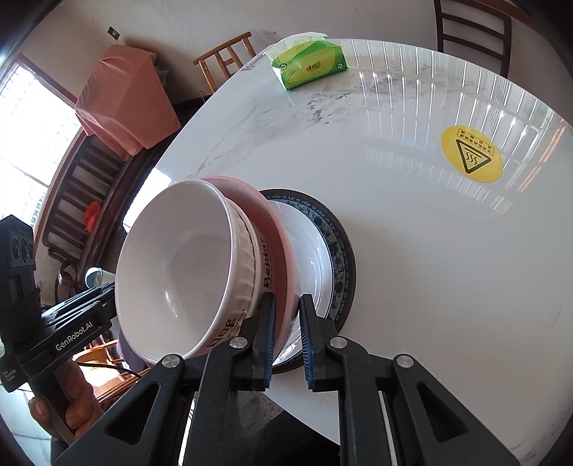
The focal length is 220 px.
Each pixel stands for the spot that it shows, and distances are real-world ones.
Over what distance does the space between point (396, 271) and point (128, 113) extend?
2147mm

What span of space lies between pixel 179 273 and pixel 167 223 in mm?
42

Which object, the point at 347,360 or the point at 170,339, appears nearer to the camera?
the point at 347,360

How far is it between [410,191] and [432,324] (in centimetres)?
14.2

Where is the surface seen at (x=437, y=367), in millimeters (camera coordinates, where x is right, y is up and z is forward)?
(144, -117, 147)

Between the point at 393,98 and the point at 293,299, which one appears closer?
the point at 293,299

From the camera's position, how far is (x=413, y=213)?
204 millimetres

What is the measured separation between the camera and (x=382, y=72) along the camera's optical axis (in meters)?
0.287

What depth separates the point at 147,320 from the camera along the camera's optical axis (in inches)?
5.16

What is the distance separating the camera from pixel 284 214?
0.221 m

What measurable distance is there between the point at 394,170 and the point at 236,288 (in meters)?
0.224

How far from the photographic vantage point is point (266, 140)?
322 mm

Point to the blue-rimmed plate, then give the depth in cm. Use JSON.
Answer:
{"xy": [337, 247], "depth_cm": 20.0}

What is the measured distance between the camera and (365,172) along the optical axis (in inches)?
9.43

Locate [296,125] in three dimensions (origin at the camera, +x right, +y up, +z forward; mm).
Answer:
(17, 183, 308)

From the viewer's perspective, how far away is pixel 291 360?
17.3 cm

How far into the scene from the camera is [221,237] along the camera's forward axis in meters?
0.157

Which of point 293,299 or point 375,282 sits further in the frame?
point 375,282
